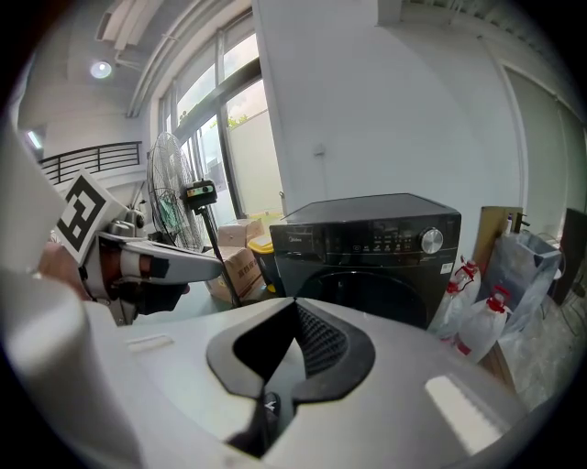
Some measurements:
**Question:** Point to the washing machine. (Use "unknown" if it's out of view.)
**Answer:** [367, 243]

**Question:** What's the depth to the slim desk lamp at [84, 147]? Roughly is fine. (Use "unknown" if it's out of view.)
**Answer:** unknown

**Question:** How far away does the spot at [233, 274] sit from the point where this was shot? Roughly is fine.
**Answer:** 122 centimetres

